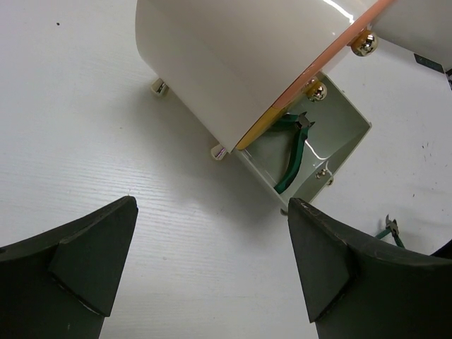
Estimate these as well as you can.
which object is closer to the fingertips, the drum at <226, 63> or the pliers at <297, 157>? just the name please.
Answer: The drum
Please say which way the drawer at <347, 121> must be moved horizontally for it to be centred in this photo.
Answer: Left
If someone slid the drawer at <347, 121> over to the drum at <226, 63>, would it travel up or down in the frame?
Answer: Up
depth check: moving the drawer at <347, 121> to the drum at <226, 63>, does it go closer to the camera or farther from it?
Answer: Closer
